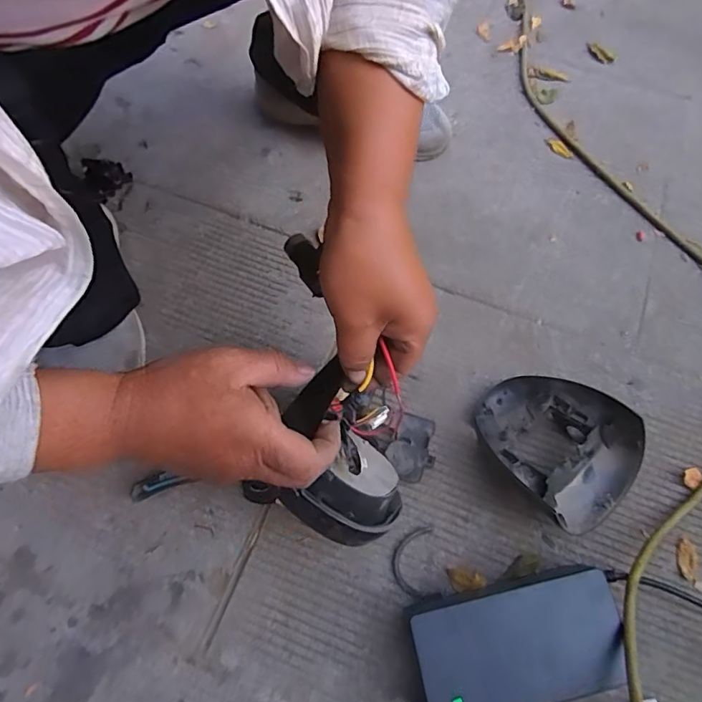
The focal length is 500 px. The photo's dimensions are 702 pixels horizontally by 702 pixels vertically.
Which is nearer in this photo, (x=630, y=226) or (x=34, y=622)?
(x=34, y=622)

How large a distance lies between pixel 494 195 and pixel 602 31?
350 mm

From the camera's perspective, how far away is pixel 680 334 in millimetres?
509

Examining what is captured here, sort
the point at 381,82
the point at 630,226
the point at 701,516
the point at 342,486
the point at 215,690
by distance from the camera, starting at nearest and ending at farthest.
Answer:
the point at 381,82 < the point at 342,486 < the point at 215,690 < the point at 701,516 < the point at 630,226

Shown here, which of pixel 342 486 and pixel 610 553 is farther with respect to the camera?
pixel 610 553

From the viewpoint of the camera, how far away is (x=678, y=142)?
60.7 centimetres

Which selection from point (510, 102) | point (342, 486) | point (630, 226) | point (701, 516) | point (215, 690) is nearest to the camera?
point (342, 486)

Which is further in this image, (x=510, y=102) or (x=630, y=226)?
(x=510, y=102)

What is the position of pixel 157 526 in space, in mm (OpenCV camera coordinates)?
(-170, 154, 451)

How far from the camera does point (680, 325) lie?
1.680ft

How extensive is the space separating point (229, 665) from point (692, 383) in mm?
503

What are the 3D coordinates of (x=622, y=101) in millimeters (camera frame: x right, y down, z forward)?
(363, -334, 636)

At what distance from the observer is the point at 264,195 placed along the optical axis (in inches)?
22.83

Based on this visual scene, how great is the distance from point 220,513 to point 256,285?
23.2 centimetres

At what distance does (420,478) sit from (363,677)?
162 mm

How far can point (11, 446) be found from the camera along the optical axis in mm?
261

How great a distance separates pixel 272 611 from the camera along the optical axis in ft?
1.396

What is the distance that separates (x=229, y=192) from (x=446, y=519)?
0.431 m

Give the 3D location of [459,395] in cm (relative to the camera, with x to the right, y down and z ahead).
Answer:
(10.8, 4.3, 48.8)

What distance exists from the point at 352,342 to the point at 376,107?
13.1 centimetres

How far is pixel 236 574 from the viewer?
43.6 centimetres

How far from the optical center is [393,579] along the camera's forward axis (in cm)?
42.8

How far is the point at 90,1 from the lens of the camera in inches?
7.20
